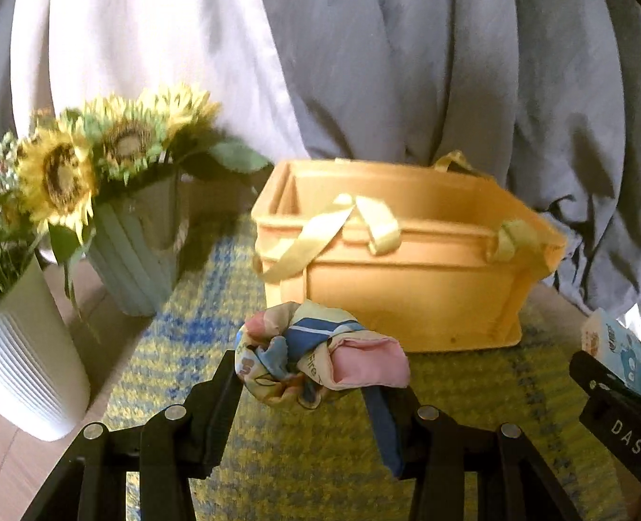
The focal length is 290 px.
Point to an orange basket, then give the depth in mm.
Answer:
(400, 289), 241 mm

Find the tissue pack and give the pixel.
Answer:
[618, 350]

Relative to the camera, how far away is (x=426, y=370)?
259 millimetres

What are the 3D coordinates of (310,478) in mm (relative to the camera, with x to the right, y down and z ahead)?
(-5, 159, 170)

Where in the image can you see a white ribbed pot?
(15,365)

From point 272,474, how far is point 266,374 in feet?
0.47

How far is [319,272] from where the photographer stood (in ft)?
0.77

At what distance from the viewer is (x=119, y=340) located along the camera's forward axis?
0.908 ft

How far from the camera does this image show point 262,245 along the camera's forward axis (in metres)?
0.21

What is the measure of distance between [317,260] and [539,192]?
0.44 m

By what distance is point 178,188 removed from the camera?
0.29 m

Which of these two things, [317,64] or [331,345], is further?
[317,64]

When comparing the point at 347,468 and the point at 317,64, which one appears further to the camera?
the point at 317,64

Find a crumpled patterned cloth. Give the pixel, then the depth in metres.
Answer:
(319, 355), 0.099 metres

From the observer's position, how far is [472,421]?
20.6cm

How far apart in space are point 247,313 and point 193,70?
32.3 centimetres

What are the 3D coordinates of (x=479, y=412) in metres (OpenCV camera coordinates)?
(0.151, 0.136, 0.213)

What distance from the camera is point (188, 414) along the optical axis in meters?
0.07

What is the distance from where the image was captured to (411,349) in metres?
0.27

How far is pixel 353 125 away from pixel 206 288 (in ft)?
0.94
